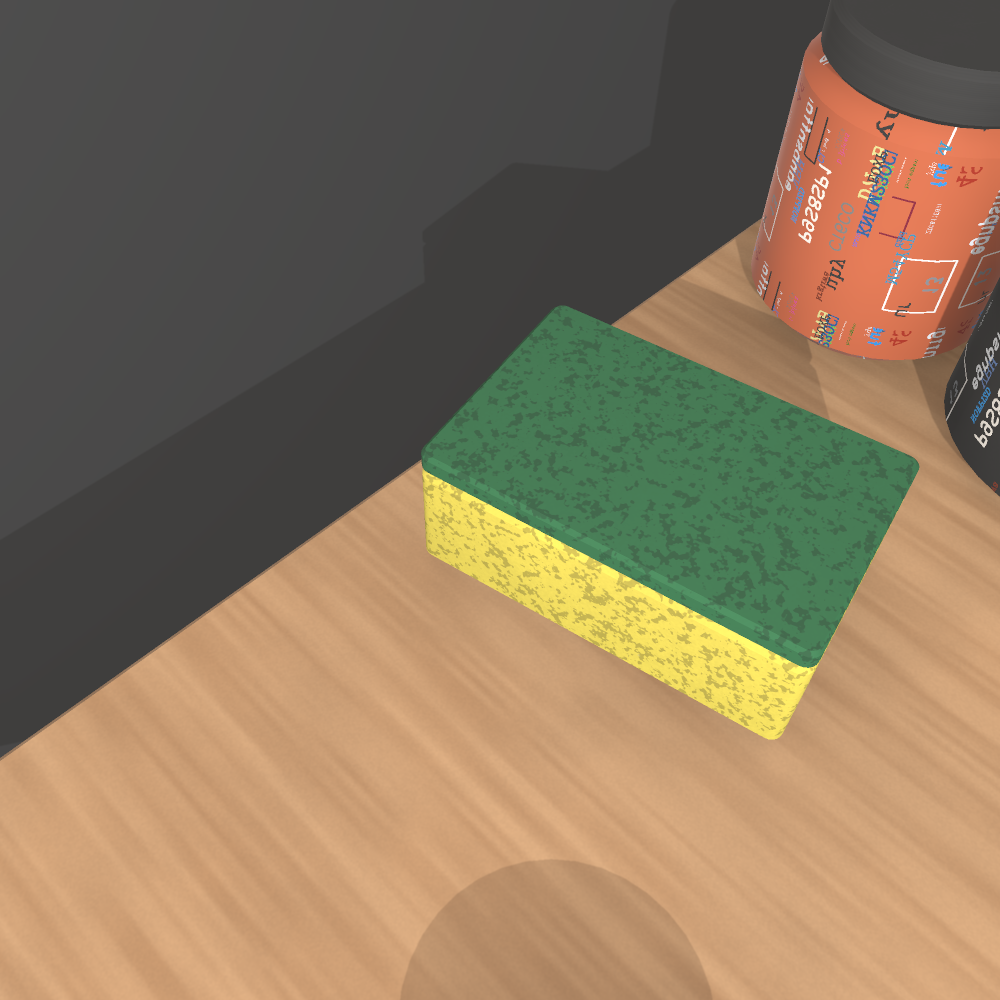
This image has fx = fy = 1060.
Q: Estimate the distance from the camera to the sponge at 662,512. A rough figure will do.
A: 23 cm
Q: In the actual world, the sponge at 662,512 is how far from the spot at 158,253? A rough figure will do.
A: 20 cm
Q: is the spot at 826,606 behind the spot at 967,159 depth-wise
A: no
